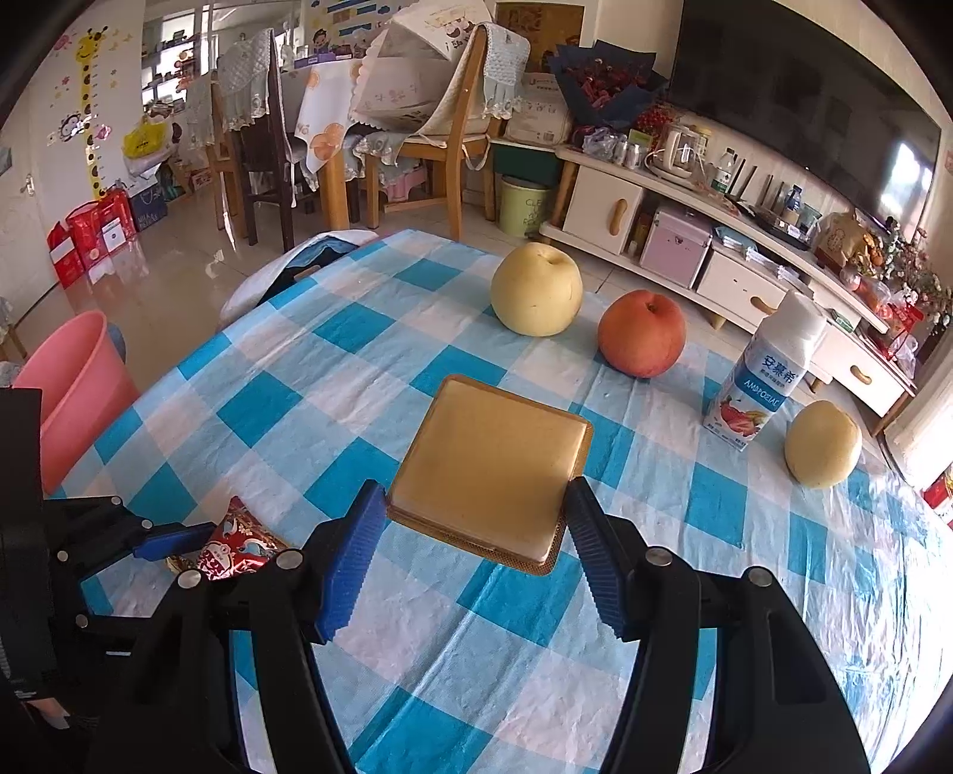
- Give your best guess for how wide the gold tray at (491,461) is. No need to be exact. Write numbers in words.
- Five centimetres.
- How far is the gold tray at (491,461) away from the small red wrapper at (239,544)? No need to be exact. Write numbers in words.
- Fifteen centimetres.
